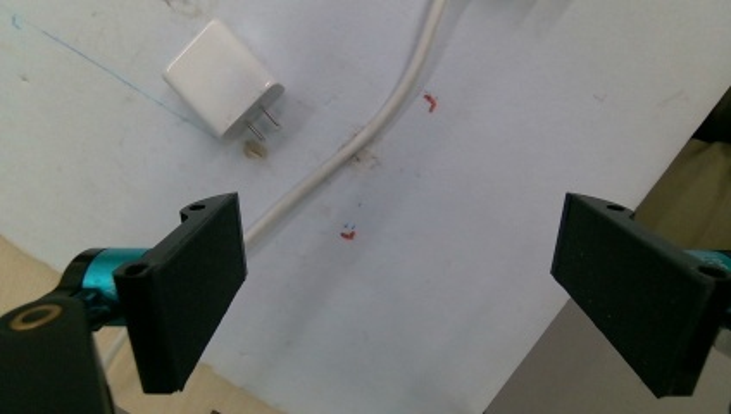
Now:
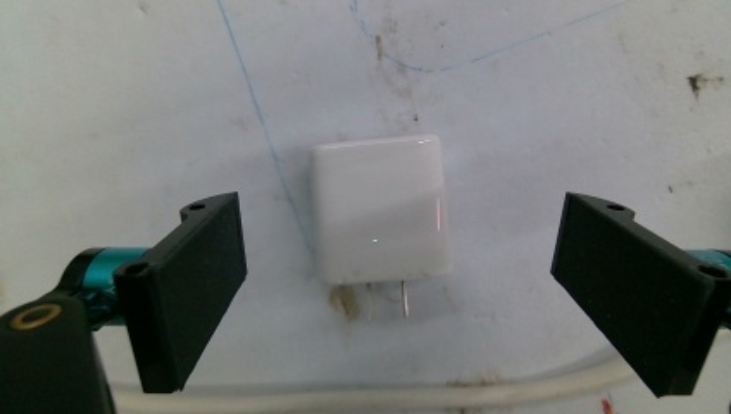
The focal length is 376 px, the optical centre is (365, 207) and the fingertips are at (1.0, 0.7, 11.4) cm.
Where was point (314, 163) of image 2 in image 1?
[171, 82]
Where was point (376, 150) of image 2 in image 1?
[193, 50]
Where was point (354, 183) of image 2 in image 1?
[196, 76]
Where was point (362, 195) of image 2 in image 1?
[204, 79]
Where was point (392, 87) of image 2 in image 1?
[188, 15]
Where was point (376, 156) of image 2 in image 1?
[195, 53]
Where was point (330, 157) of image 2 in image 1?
[175, 73]
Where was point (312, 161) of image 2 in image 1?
[169, 82]
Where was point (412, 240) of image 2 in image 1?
[244, 81]
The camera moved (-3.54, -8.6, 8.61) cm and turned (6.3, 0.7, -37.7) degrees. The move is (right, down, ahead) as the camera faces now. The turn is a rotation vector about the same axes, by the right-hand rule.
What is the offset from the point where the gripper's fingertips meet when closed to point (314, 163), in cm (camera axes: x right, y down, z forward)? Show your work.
Same point in image 1: (171, 82)
Lens distortion: small
Corrected for the turn = (171, 82) rotated by (-6.3, -0.7, 37.7) degrees = (274, 34)
Shift in y = 34 - 163 = -129 px
Pixels from centre = 34 - 207 = -173 px
Depth = (focal length * move down - pixels from centre * move ahead) / shift = (376 * (-8.6) - (-173) * 8.61) / (-129) = (-3233.6 - (-1489.53)) / (-129) = -1744.07 / (-129) = 13.5 cm
Right of the camera = (x - centre x) * depth / focal length = (314 - 365) * 13.5 / 376 = -1.8 cm
Down from the camera = (y - centre y) * depth / focal length = (163 - 207) * 13.5 / 376 = -1.6 cm
From the fingertips = (right, down, depth) - fingertips = (-1.8, -1.6, 13.5) - (1.0, 0.7, 11.4) = (-2.8, -2.3, 2.1) cm
Is that point where the fingertips would close? no
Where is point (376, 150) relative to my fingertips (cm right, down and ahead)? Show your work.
Same point in image 1: (193, 50)
Lens distortion: small
Corrected for the turn = (193, 50) rotated by (-6.3, -0.7, 37.7) degrees = (310, 24)
Shift in y = 24 - 150 = -126 px
Pixels from centre = 24 - 207 = -183 px
Depth = (focal length * move down - pixels from centre * move ahead) / shift = (376 * (-8.6) - (-183) * 8.61) / (-126) = (-3233.6 - (-1575.63)) / (-126) = -1657.97 / (-126) = 13.2 cm
Right of the camera = (x - centre x) * depth / focal length = (376 - 365) * 13.2 / 376 = 0.4 cm
Down from the camera = (y - centre y) * depth / focal length = (150 - 207) * 13.2 / 376 = -2.0 cm
From the fingertips = (right, down, depth) - fingertips = (0.4, -2.0, 13.2) - (1.0, 0.7, 11.4) = (-0.6, -2.7, 1.8) cm
Is that point where the fingertips would close? no
